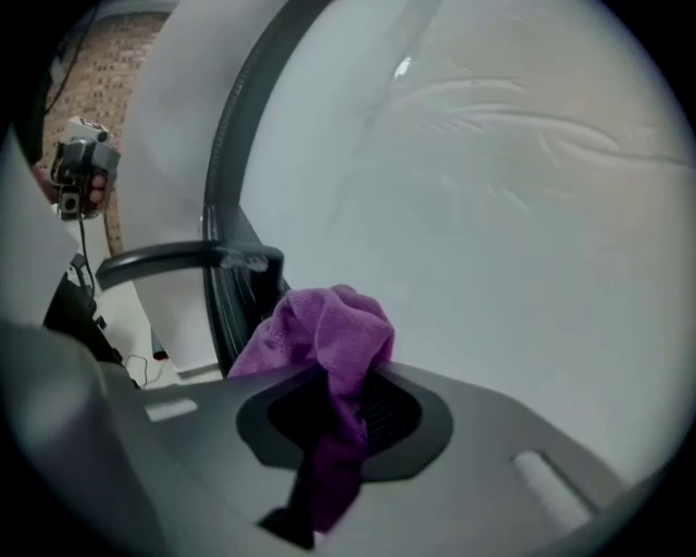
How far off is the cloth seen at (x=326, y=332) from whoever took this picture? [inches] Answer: 3.4 inches.
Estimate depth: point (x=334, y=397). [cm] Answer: 8.2 centimeters.
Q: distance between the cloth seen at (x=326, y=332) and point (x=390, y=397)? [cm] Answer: 4.7 centimeters.
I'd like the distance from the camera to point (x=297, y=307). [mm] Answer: 94 millimeters.
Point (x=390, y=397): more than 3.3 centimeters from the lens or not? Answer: Yes.
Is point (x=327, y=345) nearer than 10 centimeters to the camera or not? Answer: Yes.
